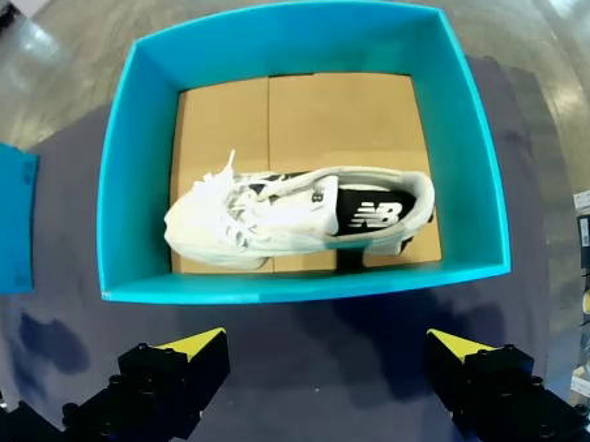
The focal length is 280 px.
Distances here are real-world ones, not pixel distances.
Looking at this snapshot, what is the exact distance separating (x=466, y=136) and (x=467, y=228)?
9.5cm

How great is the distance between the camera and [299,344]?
318 mm

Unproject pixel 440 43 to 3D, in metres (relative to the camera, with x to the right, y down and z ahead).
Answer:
(0.153, -0.202, 0.227)

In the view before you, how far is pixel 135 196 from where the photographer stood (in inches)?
10.93

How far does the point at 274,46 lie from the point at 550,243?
50.2cm

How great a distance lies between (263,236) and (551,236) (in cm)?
44.1

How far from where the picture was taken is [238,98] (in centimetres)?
36.1

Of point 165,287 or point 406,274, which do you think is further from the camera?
point 165,287

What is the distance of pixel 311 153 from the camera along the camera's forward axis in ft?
1.118

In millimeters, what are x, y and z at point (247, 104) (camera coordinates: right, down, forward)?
(-70, -162, 358)

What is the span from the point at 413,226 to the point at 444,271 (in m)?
0.048

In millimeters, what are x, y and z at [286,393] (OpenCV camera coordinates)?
(-17, 225, 311)

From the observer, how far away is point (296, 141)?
0.344 meters

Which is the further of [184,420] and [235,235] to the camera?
[235,235]

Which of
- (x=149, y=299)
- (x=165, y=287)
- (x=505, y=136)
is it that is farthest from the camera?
(x=505, y=136)

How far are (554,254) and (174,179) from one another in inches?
23.52

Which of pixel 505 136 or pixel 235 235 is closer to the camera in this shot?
pixel 235 235

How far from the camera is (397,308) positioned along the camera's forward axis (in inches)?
12.28

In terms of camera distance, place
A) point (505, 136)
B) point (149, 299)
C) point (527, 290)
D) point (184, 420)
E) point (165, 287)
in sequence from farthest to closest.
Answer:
point (505, 136) → point (527, 290) → point (165, 287) → point (149, 299) → point (184, 420)

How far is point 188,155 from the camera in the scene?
1.174 feet

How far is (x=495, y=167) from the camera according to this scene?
0.188 metres

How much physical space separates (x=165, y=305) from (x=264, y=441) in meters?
0.243

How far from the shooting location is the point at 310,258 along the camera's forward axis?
0.328m
